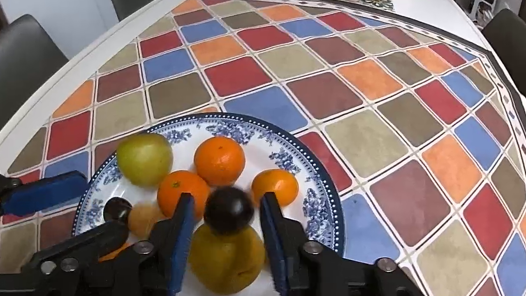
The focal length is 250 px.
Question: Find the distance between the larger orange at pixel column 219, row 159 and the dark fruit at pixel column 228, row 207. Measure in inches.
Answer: It comes to 3.2 inches.

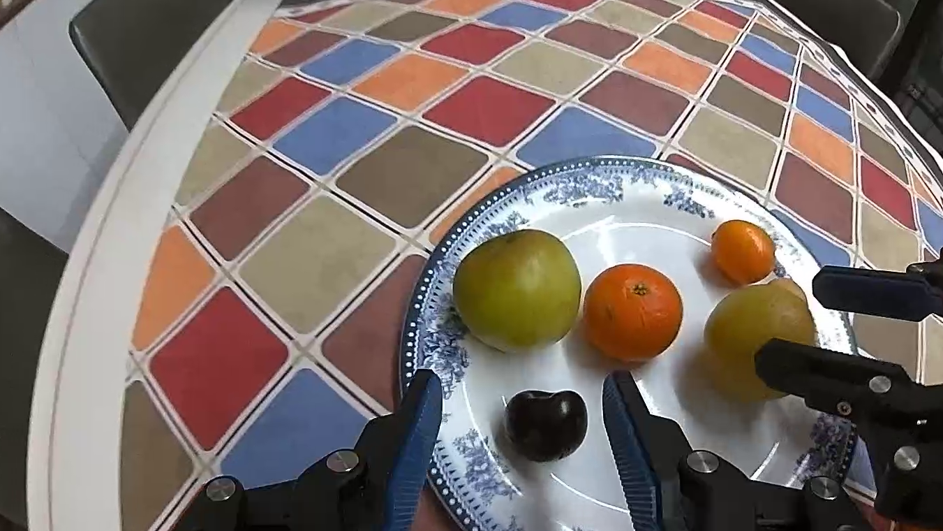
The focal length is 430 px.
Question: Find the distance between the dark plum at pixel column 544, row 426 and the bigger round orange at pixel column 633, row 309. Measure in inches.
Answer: It comes to 2.2 inches.

